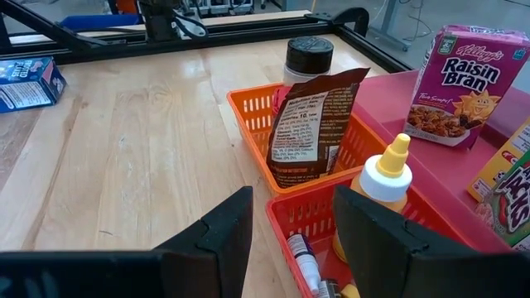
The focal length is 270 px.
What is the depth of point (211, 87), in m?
0.42
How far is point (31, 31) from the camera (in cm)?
54.8
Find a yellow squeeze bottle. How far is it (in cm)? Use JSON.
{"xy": [383, 184], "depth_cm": 14.9}
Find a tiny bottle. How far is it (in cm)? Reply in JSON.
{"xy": [305, 257], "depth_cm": 19.3}
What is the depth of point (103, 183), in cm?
27.3
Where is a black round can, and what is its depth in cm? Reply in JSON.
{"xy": [308, 57], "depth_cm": 24.4}
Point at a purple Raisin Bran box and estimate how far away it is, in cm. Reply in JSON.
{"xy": [462, 83], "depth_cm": 26.7}
